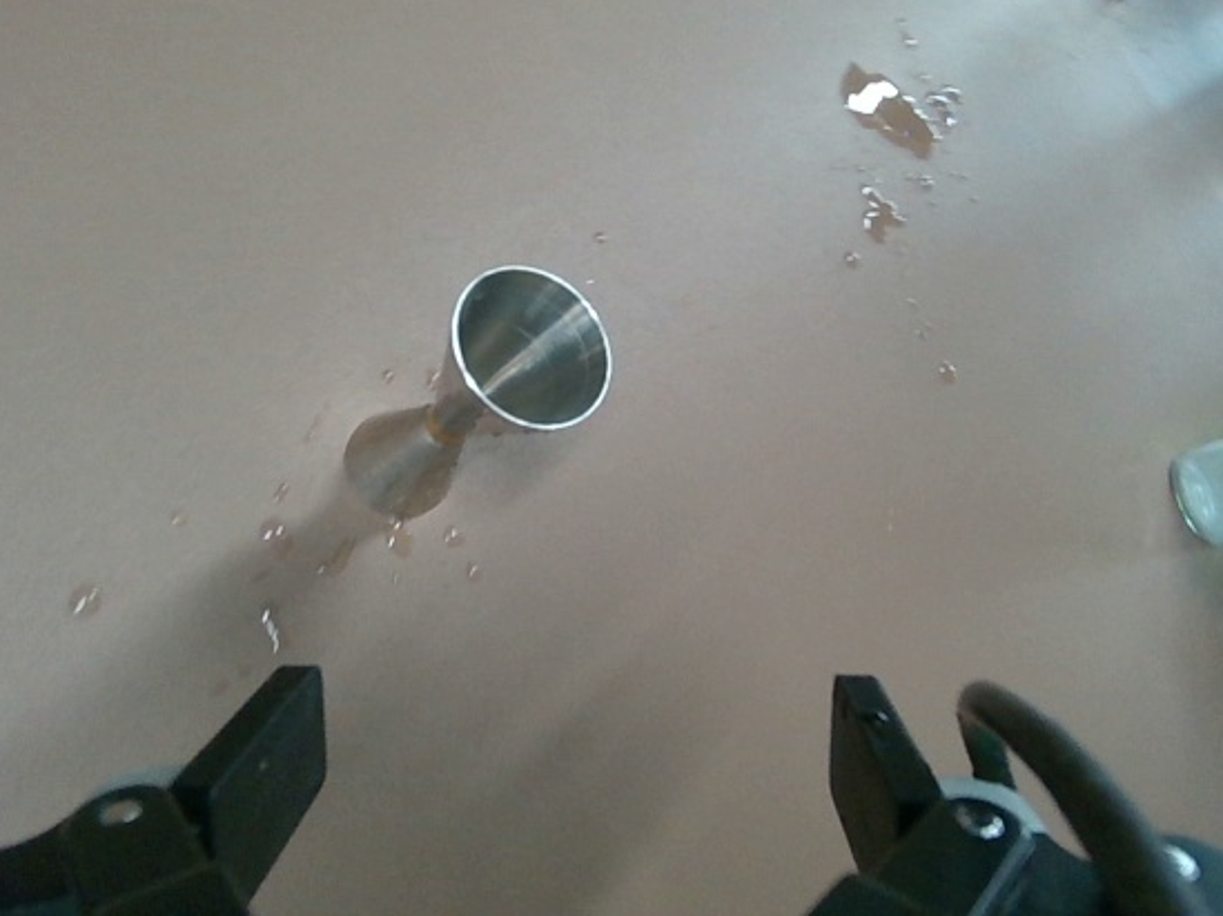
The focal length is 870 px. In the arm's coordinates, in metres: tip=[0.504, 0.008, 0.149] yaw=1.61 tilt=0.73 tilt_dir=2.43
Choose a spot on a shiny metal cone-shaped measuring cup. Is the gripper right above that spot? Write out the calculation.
Shiny metal cone-shaped measuring cup: at (411, 449)
Going straight down, the gripper lands at: (366, 745)
Error right in the picture ≈ 0.006 m
Error up in the picture ≈ 0.105 m
Picture right, in the arm's axes = (cos(yaw), sin(yaw)) = (cos(1.61), sin(1.61)) = (-0.039, 0.999)
Picture up, in the arm's axes = (-sin(yaw), cos(yaw)) = (-0.999, -0.039)
Move = error right * picture right + error up * picture up = 0.006 * (-0.039, 0.999) + 0.105 * (-0.999, -0.039) = (-0.105, 0.002) m
Target = tip + move = (0.504, 0.008) + (-0.105, 0.002) = (0.399, 0.010) m
Distance to move = sqrt((-0.105)^2 + 0.002^2) = 0.105 m
Lined up (within 0.02 m)? 0.105 >= 0.02, so no
